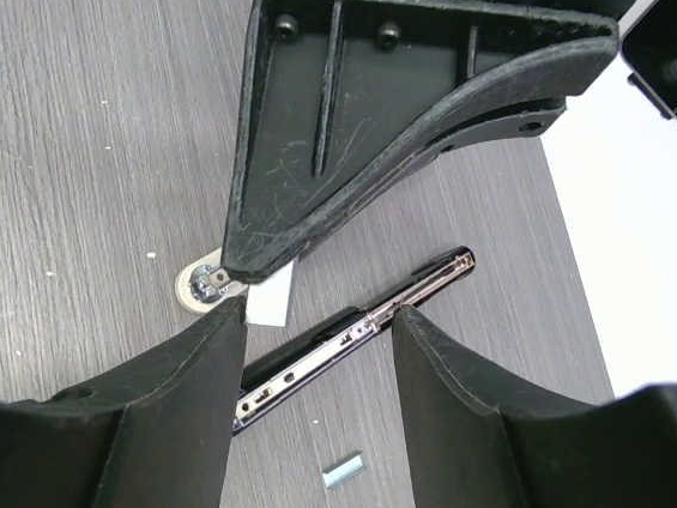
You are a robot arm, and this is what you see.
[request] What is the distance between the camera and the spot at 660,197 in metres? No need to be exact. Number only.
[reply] 0.53
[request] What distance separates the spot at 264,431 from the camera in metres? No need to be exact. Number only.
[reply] 0.33
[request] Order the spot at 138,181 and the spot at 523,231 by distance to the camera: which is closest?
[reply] spot at 138,181
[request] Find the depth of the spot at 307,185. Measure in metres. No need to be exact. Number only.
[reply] 0.13
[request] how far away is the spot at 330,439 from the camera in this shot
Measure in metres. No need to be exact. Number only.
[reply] 0.36
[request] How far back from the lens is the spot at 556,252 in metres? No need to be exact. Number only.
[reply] 0.58
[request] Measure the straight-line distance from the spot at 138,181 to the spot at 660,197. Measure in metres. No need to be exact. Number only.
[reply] 0.54
